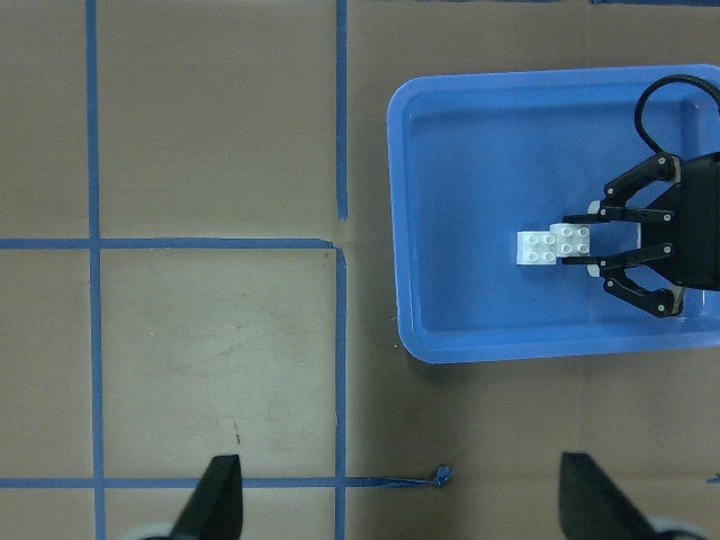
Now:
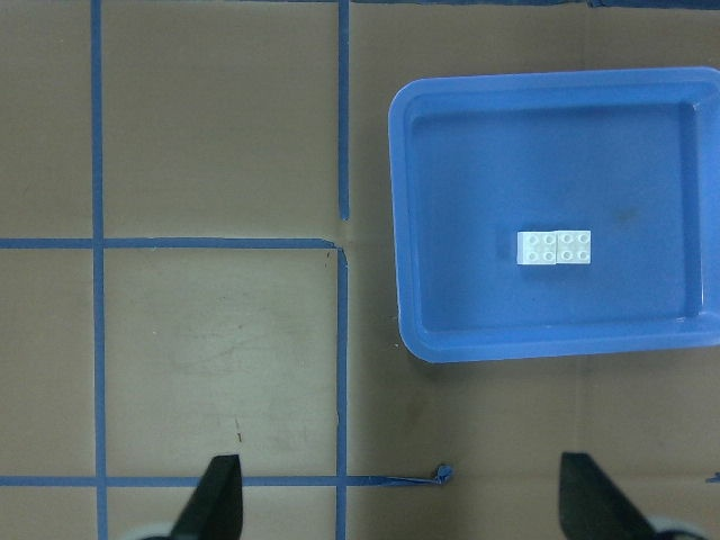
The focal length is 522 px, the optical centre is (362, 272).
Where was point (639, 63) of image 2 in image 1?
[640, 61]
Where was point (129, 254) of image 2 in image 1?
[126, 255]
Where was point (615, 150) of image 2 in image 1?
[616, 148]
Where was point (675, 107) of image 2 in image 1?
[677, 105]
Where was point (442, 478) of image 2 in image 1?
[441, 479]
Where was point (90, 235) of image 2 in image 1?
[86, 235]
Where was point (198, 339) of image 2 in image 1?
[196, 340]
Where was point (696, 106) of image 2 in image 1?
[698, 104]
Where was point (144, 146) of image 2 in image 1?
[140, 146]
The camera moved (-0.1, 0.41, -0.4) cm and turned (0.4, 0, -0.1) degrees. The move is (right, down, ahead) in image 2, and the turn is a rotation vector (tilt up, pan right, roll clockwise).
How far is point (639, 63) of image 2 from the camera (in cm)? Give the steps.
In image 1: (640, 61)
Lens distortion: small
With the camera's turn undone = (640, 61) rotated by (-0.4, 0, 0.1) degrees = (640, 66)
Disparity in y = 66 - 63 = 3 px, too small to triangulate
Estimated depth ≈ 51.5 cm
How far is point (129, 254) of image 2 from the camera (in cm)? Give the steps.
In image 1: (126, 255)
Lens distortion: small
With the camera's turn undone = (126, 255) rotated by (-0.4, 0, 0.1) degrees = (126, 258)
Disparity in y = 258 - 254 = 4 px, too small to triangulate
Estimated depth ≈ 51.3 cm
